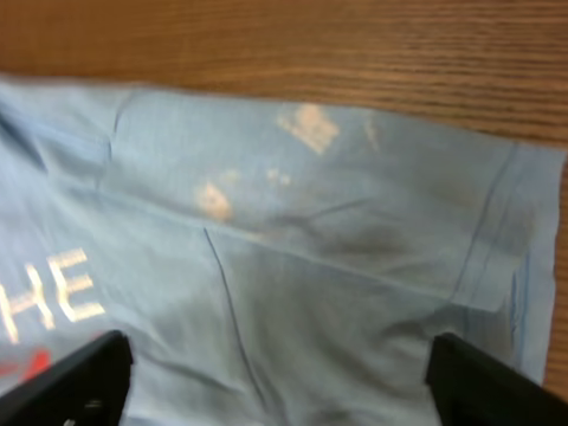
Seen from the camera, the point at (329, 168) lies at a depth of 16.3 centimeters.
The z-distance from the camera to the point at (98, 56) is 18.6 centimeters.
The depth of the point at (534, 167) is 14.6 centimeters.
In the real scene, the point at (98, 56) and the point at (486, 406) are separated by 20.6 centimeters, point to point.
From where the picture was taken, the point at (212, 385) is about 18.3 centimeters away.
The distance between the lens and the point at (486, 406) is 7.2 centimeters.
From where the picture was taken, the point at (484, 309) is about 15.2 centimeters away.
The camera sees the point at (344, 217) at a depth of 16.4 centimeters.
